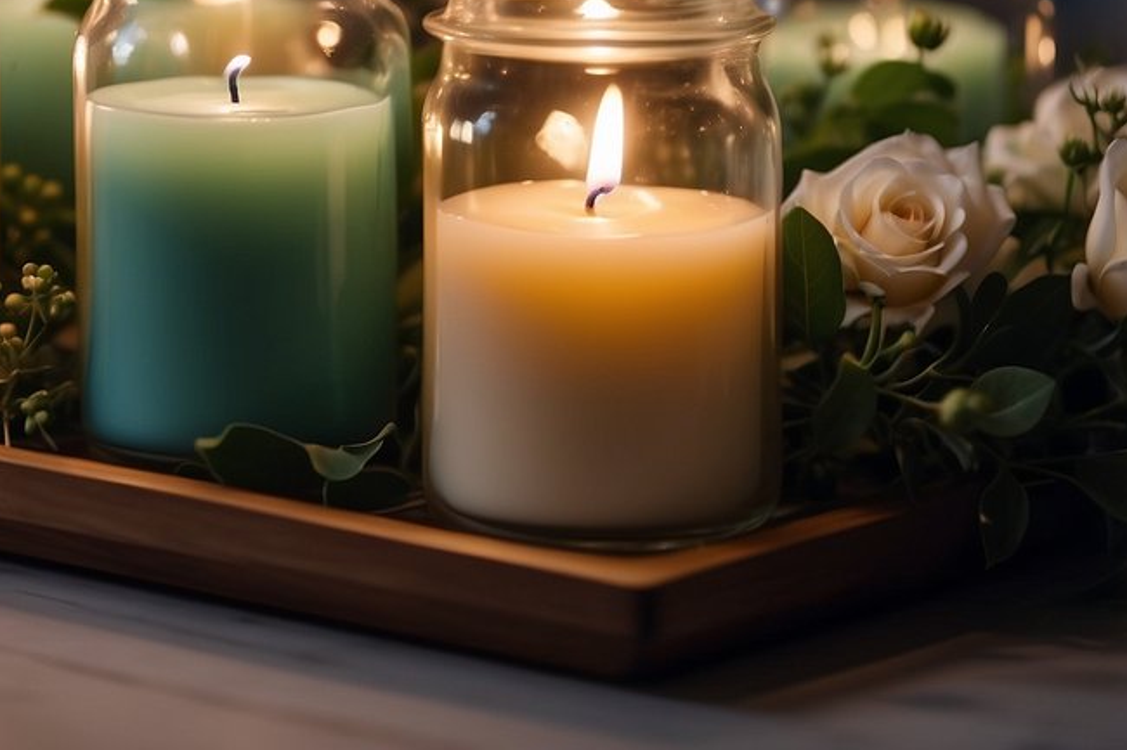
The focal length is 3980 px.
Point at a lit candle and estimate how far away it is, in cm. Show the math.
Pixel: (599, 352)
Opposite edges: (602, 96), (602, 532)
Size in the image = 532 - 96 = 436 px
Real size: about 8.9 cm
Distance = focal length * real size / size in the image = 3980 * 8.9 / 436 = 81.2 cm
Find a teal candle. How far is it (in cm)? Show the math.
Pixel: (236, 262)
Opposite edges: (224, 425), (254, 77)
Size in the image = sqrt((254 - 224)^2 + (425 - 77)^2) = 349 px
Real size: about 7.6 cm
Distance = focal length * real size / size in the image = 3980 * 7.6 / 349 = 86.7 cm
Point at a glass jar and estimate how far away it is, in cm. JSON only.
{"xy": [600, 236], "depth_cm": 80.4}
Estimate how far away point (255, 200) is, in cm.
85.3
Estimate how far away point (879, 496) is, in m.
0.845
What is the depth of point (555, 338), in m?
0.805
